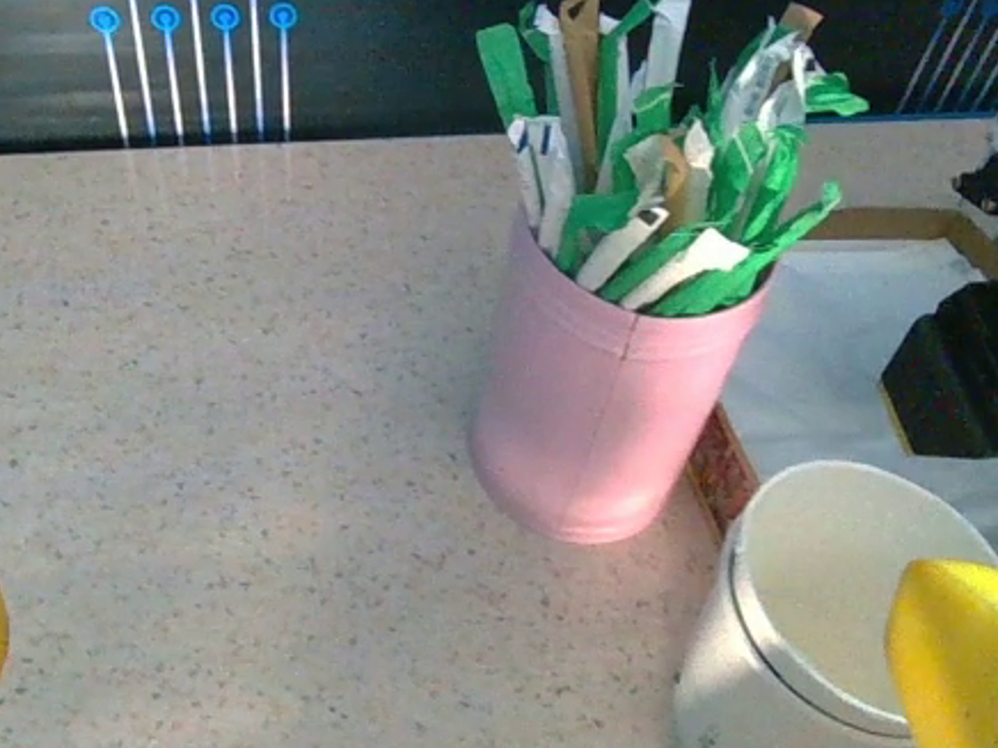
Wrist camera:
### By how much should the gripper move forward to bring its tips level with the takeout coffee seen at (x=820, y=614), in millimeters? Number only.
184

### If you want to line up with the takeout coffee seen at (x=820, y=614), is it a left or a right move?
right

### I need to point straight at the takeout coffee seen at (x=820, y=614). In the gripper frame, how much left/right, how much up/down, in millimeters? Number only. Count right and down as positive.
[148, 201]

